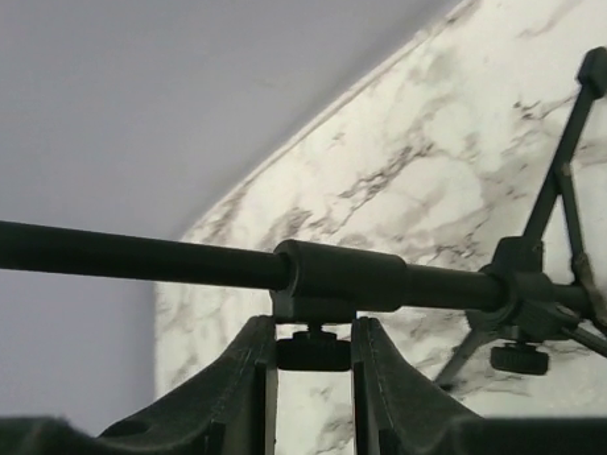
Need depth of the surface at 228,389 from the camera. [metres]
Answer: 0.09
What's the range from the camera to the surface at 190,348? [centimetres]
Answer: 65
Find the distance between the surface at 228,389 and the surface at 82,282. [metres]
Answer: 0.78
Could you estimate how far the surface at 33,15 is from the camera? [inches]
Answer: 13
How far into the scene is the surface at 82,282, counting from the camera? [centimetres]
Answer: 80
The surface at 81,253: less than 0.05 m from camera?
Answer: No
